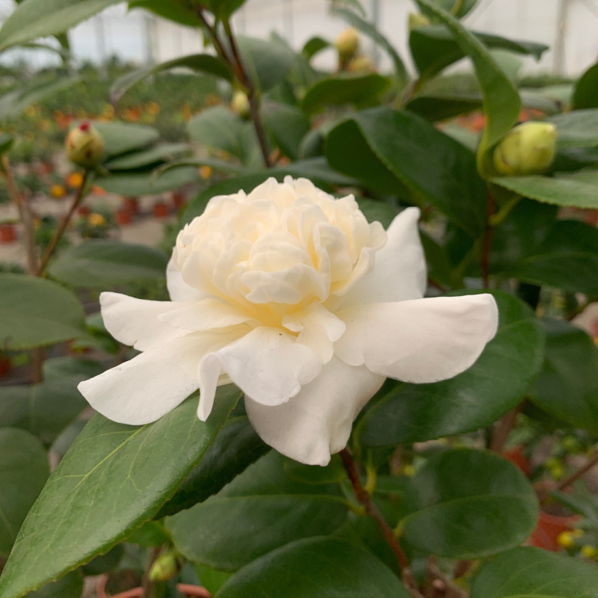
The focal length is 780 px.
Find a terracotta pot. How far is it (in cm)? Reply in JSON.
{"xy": [551, 530], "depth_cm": 56.0}
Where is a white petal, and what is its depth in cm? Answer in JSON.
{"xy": [418, 336], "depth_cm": 17.5}
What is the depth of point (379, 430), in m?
0.208
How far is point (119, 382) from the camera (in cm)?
17.3
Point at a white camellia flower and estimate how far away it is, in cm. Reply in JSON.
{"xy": [288, 318], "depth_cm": 17.9}
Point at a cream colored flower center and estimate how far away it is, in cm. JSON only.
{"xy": [277, 249], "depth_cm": 17.4}
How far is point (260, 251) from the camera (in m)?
0.176
